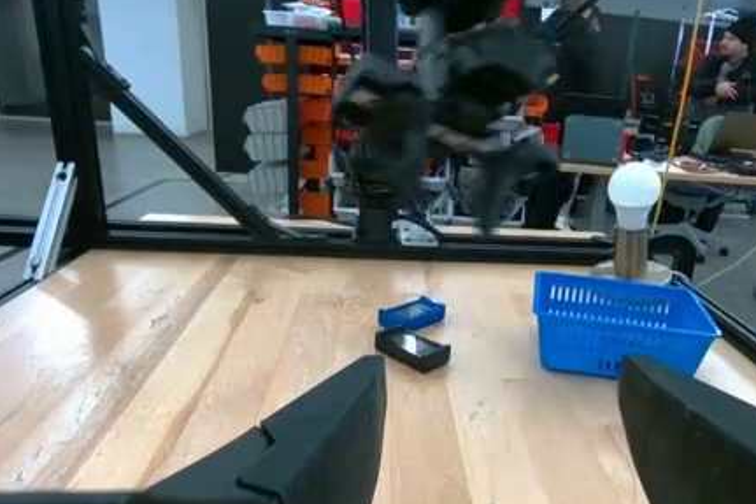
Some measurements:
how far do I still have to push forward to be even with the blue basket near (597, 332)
332 mm
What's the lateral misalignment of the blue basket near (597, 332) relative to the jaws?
Right: 116 mm
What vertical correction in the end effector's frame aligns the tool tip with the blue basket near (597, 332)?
Down: 150 mm
